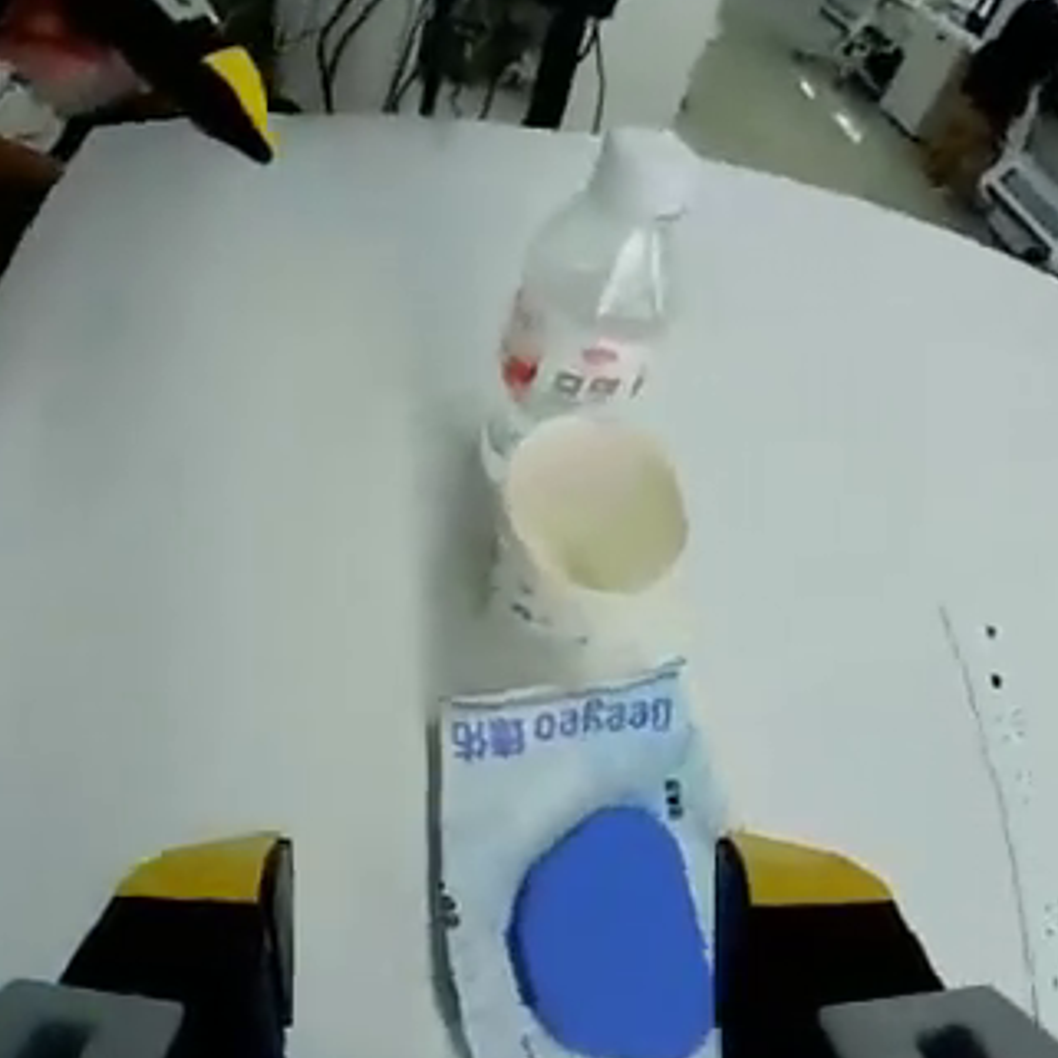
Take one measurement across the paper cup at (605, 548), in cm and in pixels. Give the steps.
Actual size ≈ 6.3 cm
Endpoints: (500, 546), (684, 551)
Apparent size = √((684 - 500)² + (551 - 546)²) = 184 px
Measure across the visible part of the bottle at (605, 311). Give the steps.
Actual size ≈ 5.3 cm
Endpoints: (520, 287), (663, 328)
Apparent size = √((663 - 520)² + (328 - 287)²) = 149 px
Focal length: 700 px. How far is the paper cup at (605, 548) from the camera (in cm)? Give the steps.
Distance from the camera = focal length × actual size / apparent size = 700 × 6.3 / 184 = 24.0 cm
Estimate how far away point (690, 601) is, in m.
0.315
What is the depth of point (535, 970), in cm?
20.9
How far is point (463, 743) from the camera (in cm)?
25.1
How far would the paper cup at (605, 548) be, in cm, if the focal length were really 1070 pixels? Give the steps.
Distance from the camera = focal length × actual size / apparent size = 1070 × 6.3 / 184 = 36.6 cm
